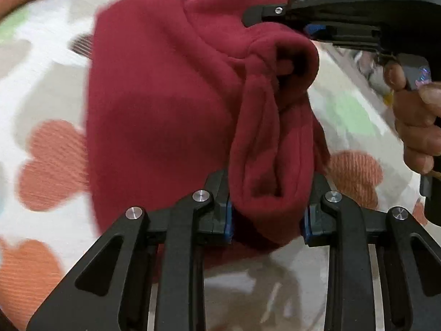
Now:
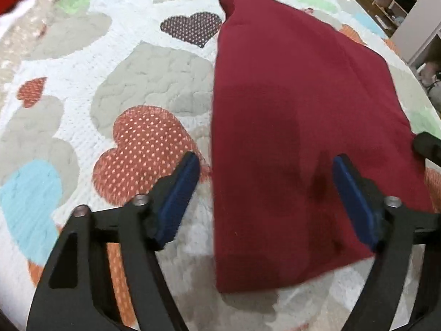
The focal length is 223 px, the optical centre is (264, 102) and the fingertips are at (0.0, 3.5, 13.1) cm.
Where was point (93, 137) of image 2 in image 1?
[14, 153]
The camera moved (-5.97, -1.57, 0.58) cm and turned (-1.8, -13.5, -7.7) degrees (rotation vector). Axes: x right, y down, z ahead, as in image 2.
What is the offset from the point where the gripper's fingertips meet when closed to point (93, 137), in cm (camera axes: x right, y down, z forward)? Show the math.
Match in image 1: (14, 153)
Lens distortion: noticeable, but triangulation still works here
With the camera's turn undone = (14, 153) rotated by (1.8, 13.5, 7.7) degrees = (107, 112)
Shift in y = 112 − 137 = -25 px
Pixels from centre = 112 − 102 = 10 px
Depth = (focal length × move down − pixels from centre × move ahead) / shift = (223 × (-1.57) − 10 × 0.58) / (-25) = (-350.11 − 5.8) / (-25) = -355.91 / (-25) = 14.2 cm
Right of the camera ≈ -14.2 cm
Down from the camera ≈ 2.9 cm
Offset = (right, down, depth) − fingertips = (-14.2, 2.9, 14.2) − (0.0, 3.5, 13.1) = (-14.2, -0.6, 1.1) cm
If I closed now, would that point be between the fingertips? no
